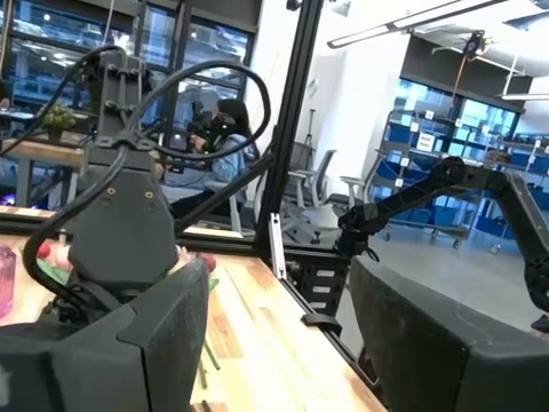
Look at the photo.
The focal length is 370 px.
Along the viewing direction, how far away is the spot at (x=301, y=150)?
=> The depth is 478.2 cm.
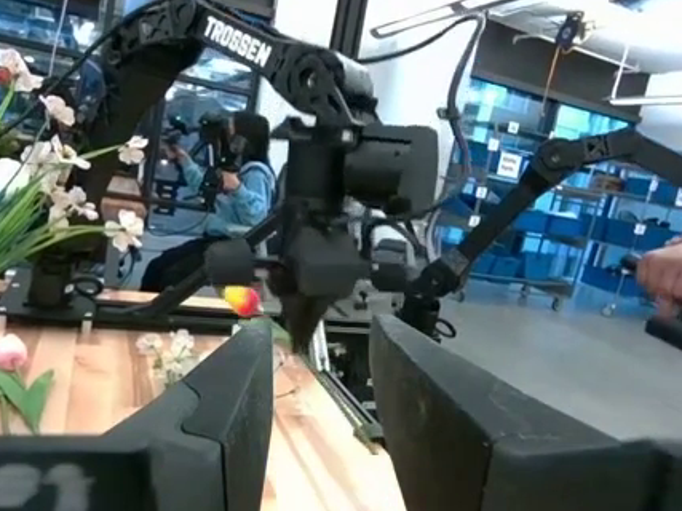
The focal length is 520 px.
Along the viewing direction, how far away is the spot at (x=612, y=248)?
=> The depth is 593.2 cm.
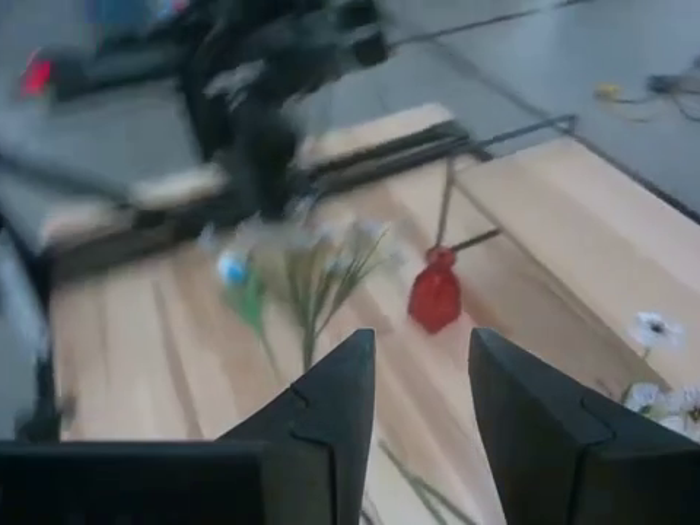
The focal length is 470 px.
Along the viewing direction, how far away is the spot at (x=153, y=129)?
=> The depth is 261.4 cm.
